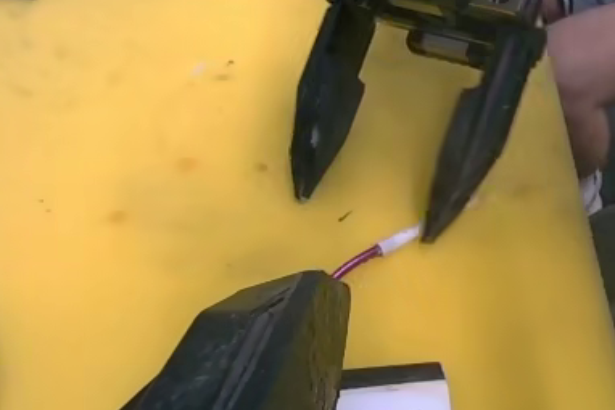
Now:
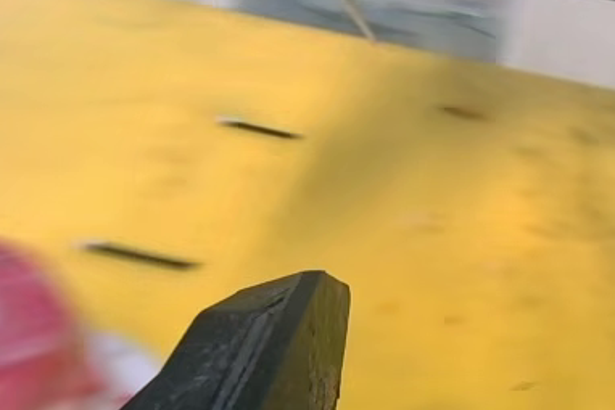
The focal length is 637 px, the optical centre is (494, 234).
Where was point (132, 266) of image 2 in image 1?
out of view
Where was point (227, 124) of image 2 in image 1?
out of view
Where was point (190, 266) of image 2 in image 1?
out of view
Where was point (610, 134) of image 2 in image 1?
out of view
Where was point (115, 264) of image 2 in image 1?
out of view
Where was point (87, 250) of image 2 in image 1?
out of view
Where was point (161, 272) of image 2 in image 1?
out of view
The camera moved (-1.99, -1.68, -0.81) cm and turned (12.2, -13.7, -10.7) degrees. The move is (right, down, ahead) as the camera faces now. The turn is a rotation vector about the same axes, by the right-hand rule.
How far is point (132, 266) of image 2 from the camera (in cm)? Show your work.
In image 1: out of view, so can't triangulate
Depth by eye ≈ 25.0 cm
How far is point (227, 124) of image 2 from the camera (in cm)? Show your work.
In image 1: out of view, so can't triangulate
Depth by eye ≈ 34.1 cm
